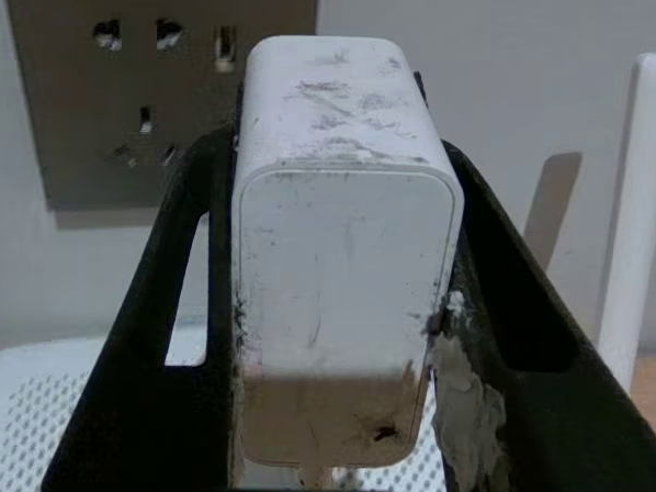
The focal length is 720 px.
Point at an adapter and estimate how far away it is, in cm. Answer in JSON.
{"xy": [342, 241], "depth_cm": 9.3}
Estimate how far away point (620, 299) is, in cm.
22.0
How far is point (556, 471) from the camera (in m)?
0.07
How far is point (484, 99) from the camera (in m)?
0.26
